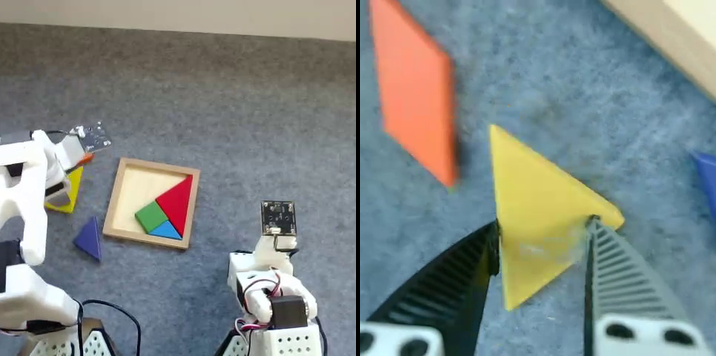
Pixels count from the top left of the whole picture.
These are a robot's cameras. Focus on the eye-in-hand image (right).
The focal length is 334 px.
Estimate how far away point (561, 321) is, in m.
0.161
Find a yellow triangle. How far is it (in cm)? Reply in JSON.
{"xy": [539, 208], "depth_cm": 12.7}
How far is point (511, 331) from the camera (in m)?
0.169
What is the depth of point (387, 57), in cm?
11.8
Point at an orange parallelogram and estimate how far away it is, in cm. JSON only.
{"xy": [415, 111], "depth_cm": 12.4}
